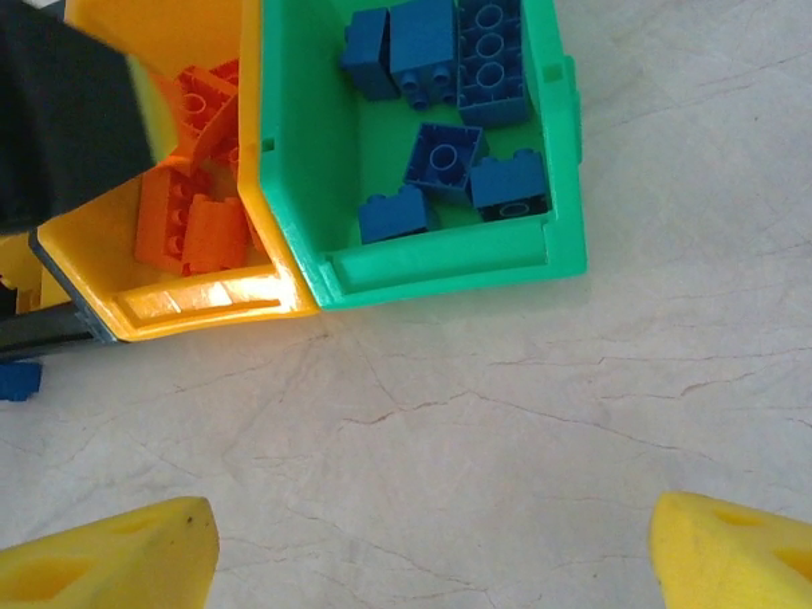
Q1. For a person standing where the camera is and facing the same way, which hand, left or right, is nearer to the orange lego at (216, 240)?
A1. left

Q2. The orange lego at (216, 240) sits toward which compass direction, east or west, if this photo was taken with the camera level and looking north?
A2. west

